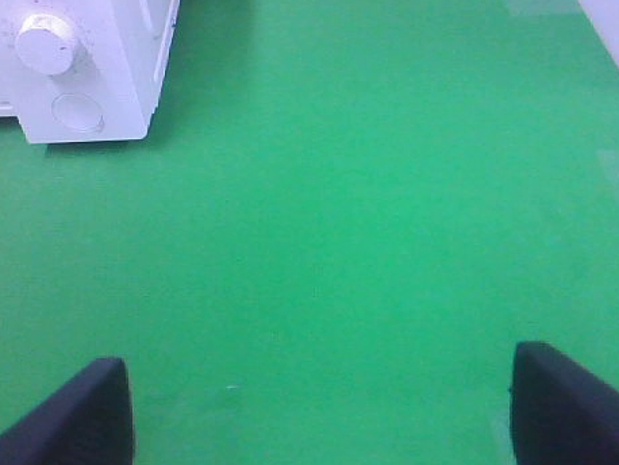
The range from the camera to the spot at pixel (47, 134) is 20.3 inches.
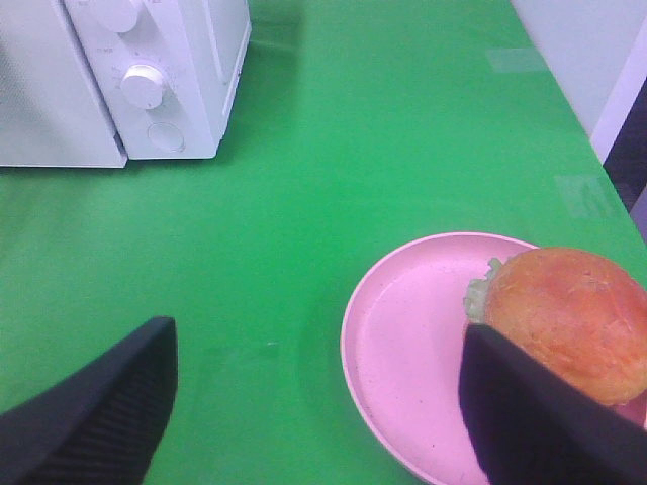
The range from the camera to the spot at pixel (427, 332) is 13.5 inches.
